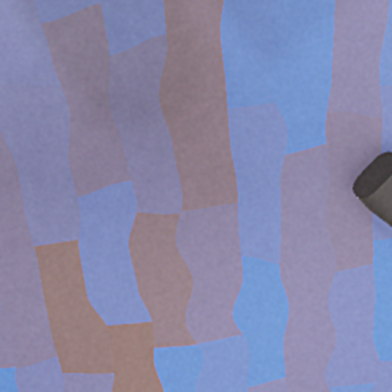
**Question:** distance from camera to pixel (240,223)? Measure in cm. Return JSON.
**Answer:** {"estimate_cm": 19.4}

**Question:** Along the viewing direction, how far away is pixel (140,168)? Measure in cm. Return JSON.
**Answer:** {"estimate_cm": 18.1}

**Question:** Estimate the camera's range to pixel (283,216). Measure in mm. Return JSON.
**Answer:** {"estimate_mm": 195}

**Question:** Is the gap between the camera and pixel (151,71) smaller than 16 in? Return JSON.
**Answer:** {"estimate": true}

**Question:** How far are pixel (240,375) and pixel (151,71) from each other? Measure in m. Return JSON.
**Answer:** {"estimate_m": 0.115}

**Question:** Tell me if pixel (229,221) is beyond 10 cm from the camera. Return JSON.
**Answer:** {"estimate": true}

